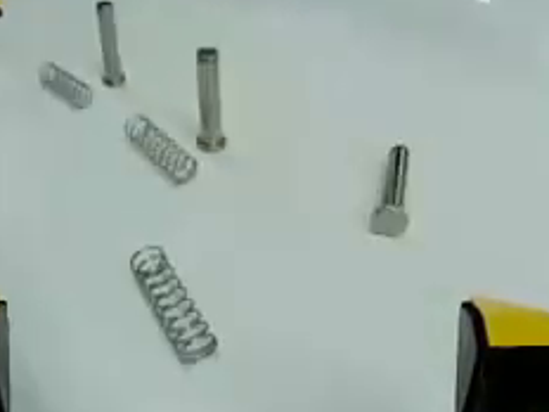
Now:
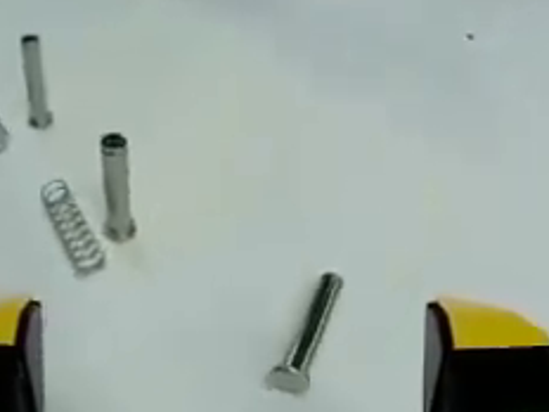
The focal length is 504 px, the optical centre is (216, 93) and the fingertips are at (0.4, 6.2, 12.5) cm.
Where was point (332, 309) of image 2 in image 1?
[406, 167]
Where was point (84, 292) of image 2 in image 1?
[186, 193]
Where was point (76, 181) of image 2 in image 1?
[159, 116]
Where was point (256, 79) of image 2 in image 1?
[292, 34]
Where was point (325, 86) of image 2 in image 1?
[352, 33]
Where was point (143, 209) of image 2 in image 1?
[222, 130]
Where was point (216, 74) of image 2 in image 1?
[256, 34]
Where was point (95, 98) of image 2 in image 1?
[150, 65]
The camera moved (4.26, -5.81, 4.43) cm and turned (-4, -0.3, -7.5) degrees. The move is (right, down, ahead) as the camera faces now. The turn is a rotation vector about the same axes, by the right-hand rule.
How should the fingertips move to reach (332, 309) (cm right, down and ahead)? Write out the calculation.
In image 1: (406, 167)
Lens distortion: large, but it has little effect on this depth
Corrected for the turn = (406, 167) rotated by (4, 0.3, 7.5) degrees = (398, 156)
Shift in y = 156 - 309 = -153 px
Pixels from centre = 156 - 93 = 63 px
Depth = (focal length * move down - pixels from centre * move ahead) / shift = (504 * (-5.81) - 63 * 4.43) / (-153) = (-2928.24 - 279.09) / (-153) = -3207.33 / (-153) = 21.0 cm
Right of the camera ≈ 5.3 cm
Down from the camera ≈ 9.8 cm
Offset = (right, down, depth) - fingertips = (5.3, 9.8, 21.0) - (0.4, 6.2, 12.5) = (4.9, 3.6, 8.5) cm
Would the fingertips close on that exact spot? no
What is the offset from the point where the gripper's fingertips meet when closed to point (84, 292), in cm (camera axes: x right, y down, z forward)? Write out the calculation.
In image 1: (186, 193)
Lens distortion: too large to triangulate
Depth by eye ≈ 20.5 cm
Right of the camera ≈ -5.8 cm
Down from the camera ≈ 8.8 cm
Offset = (right, down, depth) - fingertips = (-5.8, 8.8, 20.5) - (0.4, 6.2, 12.5) = (-6.2, 2.6, 8.0) cm
Would the fingertips close on that exact spot? no
